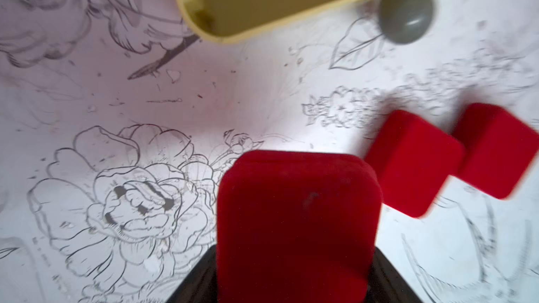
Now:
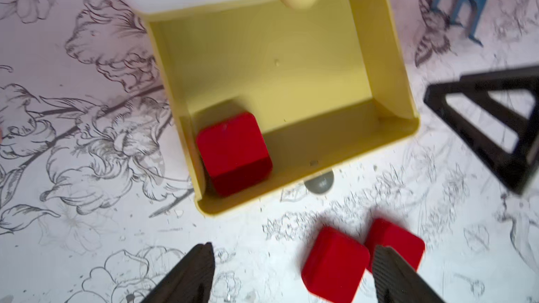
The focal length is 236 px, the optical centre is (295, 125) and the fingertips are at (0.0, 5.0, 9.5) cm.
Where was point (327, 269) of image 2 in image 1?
[399, 167]
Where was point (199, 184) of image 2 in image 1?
out of view
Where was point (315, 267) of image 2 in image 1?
[383, 161]
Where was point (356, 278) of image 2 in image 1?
[435, 185]
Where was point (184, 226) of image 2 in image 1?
[184, 97]
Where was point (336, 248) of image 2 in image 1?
[415, 137]
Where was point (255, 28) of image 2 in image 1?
out of view
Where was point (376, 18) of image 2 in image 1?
out of view
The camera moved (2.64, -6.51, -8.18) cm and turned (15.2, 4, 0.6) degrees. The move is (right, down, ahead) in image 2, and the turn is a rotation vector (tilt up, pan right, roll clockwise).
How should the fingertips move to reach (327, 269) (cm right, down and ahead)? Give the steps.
Same point in image 1: (399, 167)
Lens distortion: small
Without the rotation = (399, 167) rotated by (-15.2, -4, -0.6) degrees = (389, 233)
Disparity in x = 389 − 327 = 62 px
Pixels from centre = 389 − 295 = 94 px
Depth = (focal length × move right − pixels from centre × move ahead) ÷ disparity = (236 × 2.64 − 94 × (-8.18)) ÷ 62 = (623.04 − (-768.92)) ÷ 62 = 1391.96 ÷ 62 = 22.5 cm
Right of the camera ≈ 3.0 cm
Down from the camera ≈ 13.0 cm
From the fingertips = (right, down, depth) − fingertips = (3.0, 13.0, 22.5) − (0.0, 5.0, 9.5) = (3.0, 8.0, 13.0) cm
Would the fingertips close on that exact spot? no
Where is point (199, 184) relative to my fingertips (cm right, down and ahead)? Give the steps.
Same point in image 1: out of view, so can't triangulate
Estimated depth ≈ 17.3 cm
Right of the camera ≈ -7.0 cm
Down from the camera ≈ 4.0 cm
From the fingertips = (right, down, depth) − fingertips = (-7.0, 4.0, 17.3) − (0.0, 5.0, 9.5) = (-7.0, -1.0, 7.8) cm
Would the fingertips close on that exact spot? no
